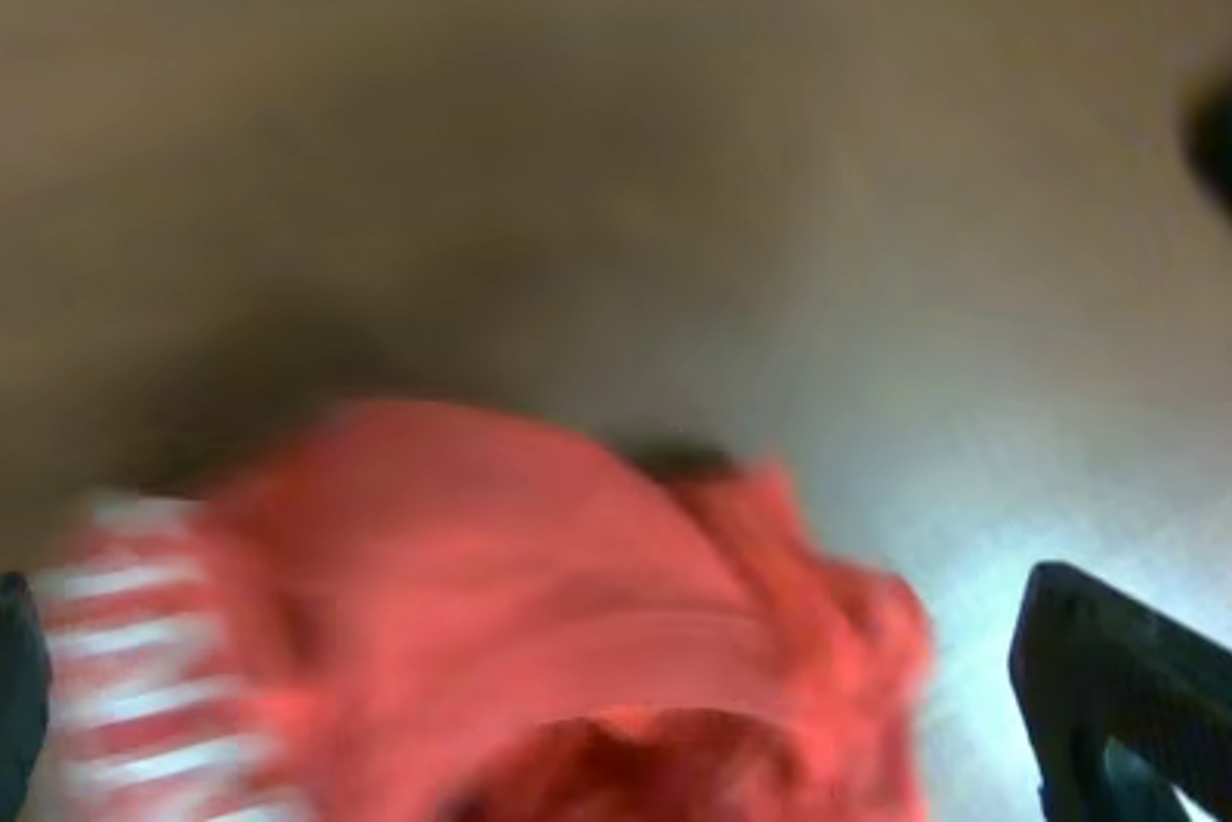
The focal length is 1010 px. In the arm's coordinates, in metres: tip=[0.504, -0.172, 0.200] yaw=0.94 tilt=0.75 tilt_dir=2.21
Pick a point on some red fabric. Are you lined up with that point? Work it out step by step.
Red fabric: pixel (544, 638)
Going straight down, the gripper lands at: (370, 566)
Gap right in the image: about 0.041 m
Gap up in the image: about -0.015 m
Image right, in the arm's axes = (cos(yaw), sin(yaw)) = (cos(0.94), sin(0.94)) = (0.590, 0.808)
Image up, in the arm's axes = (-sin(yaw), cos(yaw)) = (-0.808, 0.590)
Move = gap right * image right + gap up * image up = 0.041 * (0.590, 0.808) + (-0.015) * (-0.808, 0.590) = (0.036, 0.024) m
New position = tip + move = (0.504, -0.172) + (0.036, 0.024) = (0.540, -0.148) m
Length of the move = sqrt(0.036^2 + 0.024^2) = 0.043 m
Lined up (within 0.02 m)? 0.043 >= 0.02, so no
